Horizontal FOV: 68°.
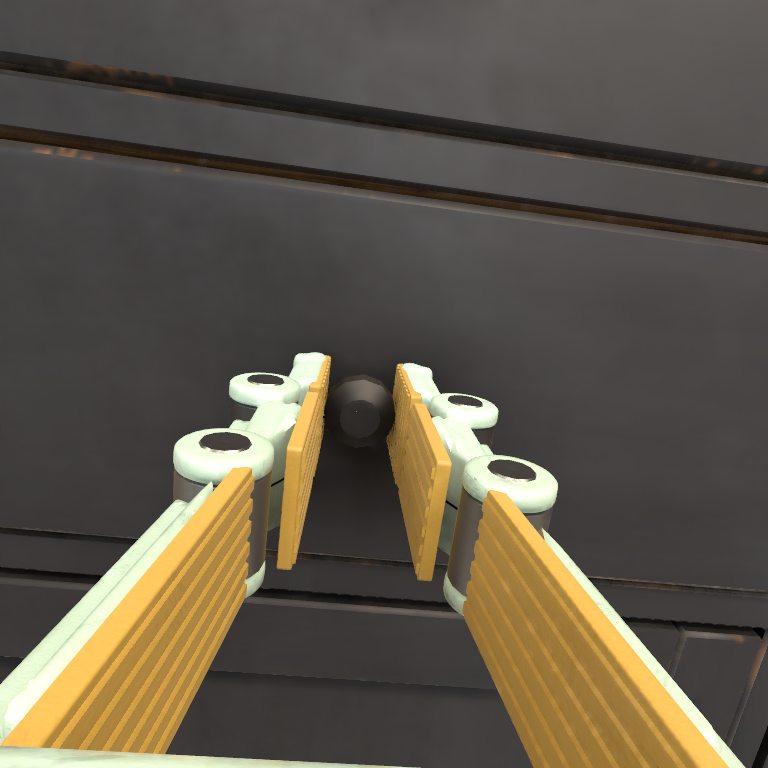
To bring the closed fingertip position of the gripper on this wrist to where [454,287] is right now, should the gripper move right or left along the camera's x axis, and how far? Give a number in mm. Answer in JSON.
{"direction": "right", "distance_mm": 36}

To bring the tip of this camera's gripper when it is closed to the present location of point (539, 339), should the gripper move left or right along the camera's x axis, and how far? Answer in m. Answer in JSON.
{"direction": "right", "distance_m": 0.070}

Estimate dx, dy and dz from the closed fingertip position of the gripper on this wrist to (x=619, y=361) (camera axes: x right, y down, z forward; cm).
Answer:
(10.4, -2.2, 3.3)

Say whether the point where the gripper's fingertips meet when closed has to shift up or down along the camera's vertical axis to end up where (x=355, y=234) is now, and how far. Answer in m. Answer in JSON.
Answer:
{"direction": "up", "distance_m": 0.068}

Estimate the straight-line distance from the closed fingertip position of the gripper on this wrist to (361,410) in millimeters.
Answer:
3

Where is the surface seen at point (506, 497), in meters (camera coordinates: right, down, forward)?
(0.025, 0.023, 0.117)

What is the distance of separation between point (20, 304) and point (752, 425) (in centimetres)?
29.8

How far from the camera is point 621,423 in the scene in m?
0.24

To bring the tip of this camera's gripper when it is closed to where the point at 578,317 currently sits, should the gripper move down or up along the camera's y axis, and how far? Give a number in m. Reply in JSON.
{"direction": "up", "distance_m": 0.039}

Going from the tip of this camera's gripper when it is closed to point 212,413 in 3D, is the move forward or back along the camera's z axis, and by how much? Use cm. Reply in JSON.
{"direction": "forward", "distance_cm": 3.1}

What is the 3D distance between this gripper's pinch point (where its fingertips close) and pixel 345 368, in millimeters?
35

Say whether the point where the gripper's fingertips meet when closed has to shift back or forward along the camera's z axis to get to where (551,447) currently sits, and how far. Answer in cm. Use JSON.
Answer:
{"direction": "forward", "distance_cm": 4.3}

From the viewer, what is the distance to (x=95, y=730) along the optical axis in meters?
0.06

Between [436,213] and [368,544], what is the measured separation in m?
0.14

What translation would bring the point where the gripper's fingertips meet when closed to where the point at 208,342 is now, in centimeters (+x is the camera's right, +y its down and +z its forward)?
(-6.0, -2.9, 2.3)

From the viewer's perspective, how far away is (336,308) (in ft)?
0.73

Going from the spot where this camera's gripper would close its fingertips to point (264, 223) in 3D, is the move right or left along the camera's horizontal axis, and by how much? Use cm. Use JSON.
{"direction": "left", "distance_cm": 3.6}

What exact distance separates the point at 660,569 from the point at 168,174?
0.27 metres

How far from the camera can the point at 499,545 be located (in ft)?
0.37

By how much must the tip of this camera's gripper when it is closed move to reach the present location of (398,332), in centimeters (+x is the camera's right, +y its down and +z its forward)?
(1.4, -3.3, 2.6)
